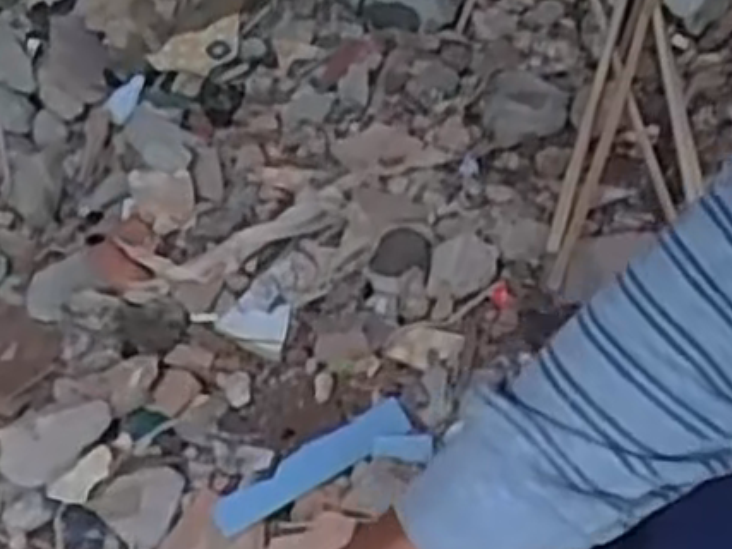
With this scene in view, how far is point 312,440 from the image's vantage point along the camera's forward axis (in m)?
1.17

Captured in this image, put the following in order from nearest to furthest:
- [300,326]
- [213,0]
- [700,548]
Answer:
[700,548] → [300,326] → [213,0]

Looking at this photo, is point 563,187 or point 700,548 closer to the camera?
point 700,548

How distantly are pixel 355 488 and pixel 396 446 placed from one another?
2.15 inches

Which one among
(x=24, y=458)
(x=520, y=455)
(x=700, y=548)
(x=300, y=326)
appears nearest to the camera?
(x=520, y=455)

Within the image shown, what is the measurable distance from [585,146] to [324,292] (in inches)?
14.34

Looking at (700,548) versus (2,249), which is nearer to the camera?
(700,548)

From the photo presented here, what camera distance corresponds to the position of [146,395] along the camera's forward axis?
4.108ft

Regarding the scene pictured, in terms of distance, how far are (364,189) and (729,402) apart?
978mm

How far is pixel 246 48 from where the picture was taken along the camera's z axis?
1615mm

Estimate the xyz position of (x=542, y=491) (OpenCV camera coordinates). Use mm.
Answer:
(62, 76, 421)

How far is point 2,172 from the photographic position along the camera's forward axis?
1.56 metres

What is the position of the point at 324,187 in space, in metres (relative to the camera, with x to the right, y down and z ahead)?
(-0.046, -0.100, 1.388)

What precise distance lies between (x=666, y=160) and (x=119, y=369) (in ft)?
2.15

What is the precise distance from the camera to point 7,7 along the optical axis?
176.4cm

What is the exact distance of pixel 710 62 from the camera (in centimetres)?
146.4

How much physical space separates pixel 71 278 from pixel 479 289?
17.58 inches

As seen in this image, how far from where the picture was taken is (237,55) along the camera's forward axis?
1602 mm

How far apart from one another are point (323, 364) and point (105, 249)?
29.3 cm

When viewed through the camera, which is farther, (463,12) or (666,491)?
(463,12)

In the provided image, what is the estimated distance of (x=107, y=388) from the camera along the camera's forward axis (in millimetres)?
1248

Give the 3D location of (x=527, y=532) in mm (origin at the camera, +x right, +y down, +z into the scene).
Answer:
(57, 91, 428)

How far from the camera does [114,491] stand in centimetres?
117.9
